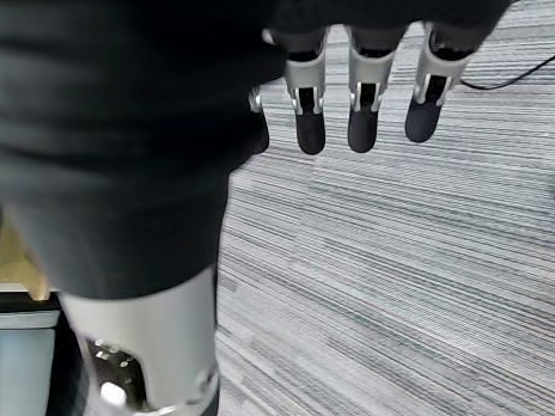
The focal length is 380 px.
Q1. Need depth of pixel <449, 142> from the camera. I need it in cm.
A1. It's roughly 65.1 cm from the lens.

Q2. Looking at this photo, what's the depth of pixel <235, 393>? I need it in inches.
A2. Maybe 35.0 in.

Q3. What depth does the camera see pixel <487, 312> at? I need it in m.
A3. Its depth is about 0.570 m.

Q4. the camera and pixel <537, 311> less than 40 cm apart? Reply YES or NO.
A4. NO.

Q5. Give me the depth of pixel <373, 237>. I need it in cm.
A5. I'd estimate 71.6 cm.

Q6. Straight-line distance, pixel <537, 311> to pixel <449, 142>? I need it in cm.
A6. Roughly 30.1 cm in a straight line.

